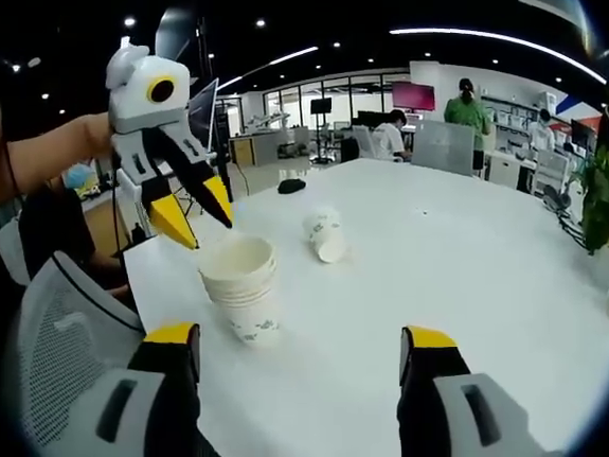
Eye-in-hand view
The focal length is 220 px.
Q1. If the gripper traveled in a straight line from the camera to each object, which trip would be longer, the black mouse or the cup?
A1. the black mouse

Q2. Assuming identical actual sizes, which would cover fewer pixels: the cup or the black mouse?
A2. the black mouse

